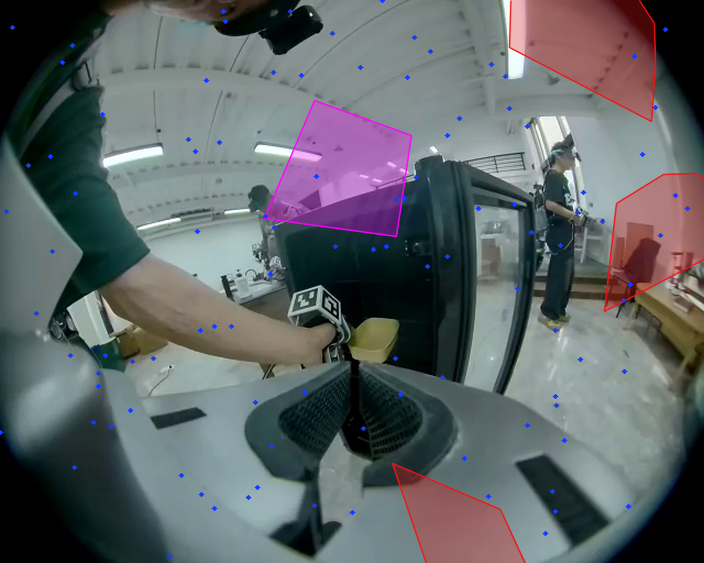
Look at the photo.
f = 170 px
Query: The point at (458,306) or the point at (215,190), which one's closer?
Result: Closer: the point at (458,306)
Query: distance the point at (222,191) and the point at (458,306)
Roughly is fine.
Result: They're about 16 ft apart.
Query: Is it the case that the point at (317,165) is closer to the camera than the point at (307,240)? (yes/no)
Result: No.
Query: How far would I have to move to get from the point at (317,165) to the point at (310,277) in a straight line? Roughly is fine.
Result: 13 ft or so.
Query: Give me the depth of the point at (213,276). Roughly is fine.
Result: About 14 ft from the camera.
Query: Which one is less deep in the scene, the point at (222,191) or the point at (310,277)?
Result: The point at (310,277) is nearer the lens.
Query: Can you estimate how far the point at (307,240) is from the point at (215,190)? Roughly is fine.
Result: approx 15 ft
